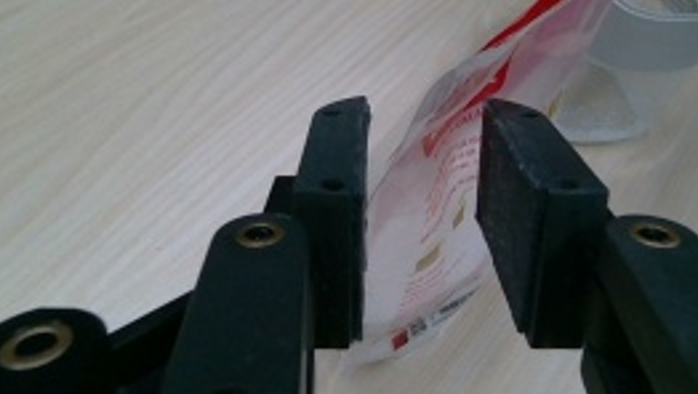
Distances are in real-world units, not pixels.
Can you measure the spot at (448, 43) to the spot at (651, 115)? -> Approximately 13.3 cm
distance camera the spot at (651, 115) -> Approximately 32.1 cm
Who's closer to the camera, the spot at (515, 280) or the spot at (262, 331)? -> The spot at (262, 331)
From the camera's point of view, which is nearer: the spot at (230, 310) or the spot at (331, 163)? -> The spot at (230, 310)
Please verify whether the lens is less than 80 cm from the spot at (448, 43). (Y/N) -> Y
the depth at the spot at (539, 256)? -> Approximately 8.0 cm
